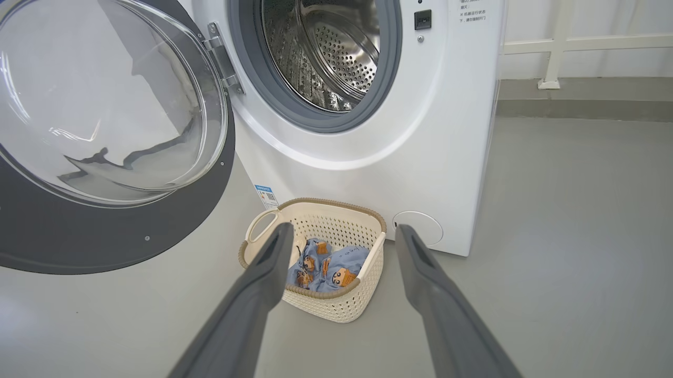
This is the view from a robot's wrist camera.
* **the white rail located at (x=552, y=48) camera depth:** 85.2 centimetres.
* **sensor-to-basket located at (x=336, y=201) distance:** 61.5 centimetres.
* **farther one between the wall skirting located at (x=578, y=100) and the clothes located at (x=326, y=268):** The wall skirting.
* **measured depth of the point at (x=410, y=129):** 41.9 centimetres.
